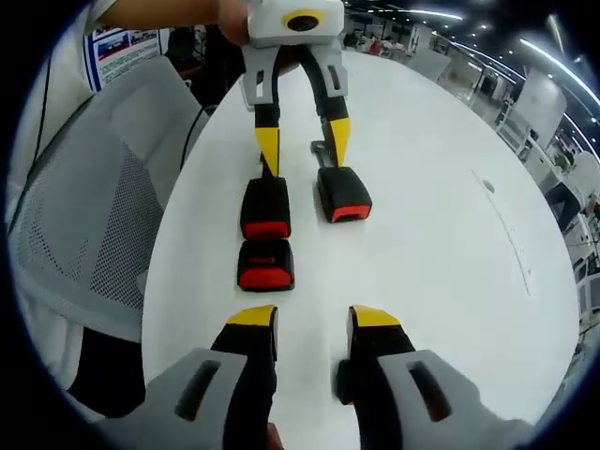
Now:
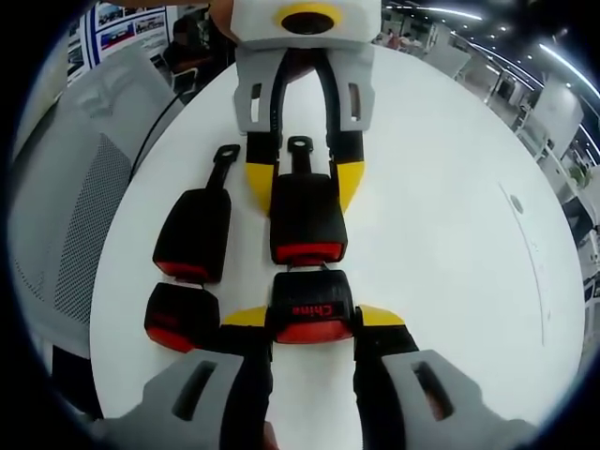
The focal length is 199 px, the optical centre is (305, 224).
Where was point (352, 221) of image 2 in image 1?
hidden
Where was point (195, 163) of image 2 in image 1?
[241, 163]
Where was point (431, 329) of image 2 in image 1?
[429, 262]
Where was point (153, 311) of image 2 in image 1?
[248, 258]
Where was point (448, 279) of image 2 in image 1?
[435, 231]
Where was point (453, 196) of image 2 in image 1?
[432, 178]
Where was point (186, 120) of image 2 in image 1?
[215, 129]
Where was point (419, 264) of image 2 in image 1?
[413, 221]
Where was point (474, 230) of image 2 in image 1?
[451, 200]
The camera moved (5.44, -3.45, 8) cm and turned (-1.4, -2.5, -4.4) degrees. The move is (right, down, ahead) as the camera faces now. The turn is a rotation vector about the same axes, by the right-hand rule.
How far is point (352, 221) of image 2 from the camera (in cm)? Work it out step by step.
In image 1: hidden, so can't triangulate
Estimated depth ≈ 17.7 cm
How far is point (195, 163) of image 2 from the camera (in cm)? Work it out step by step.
In image 1: (241, 163)
Lens distortion: too large to triangulate
Estimated depth ≈ 20.6 cm
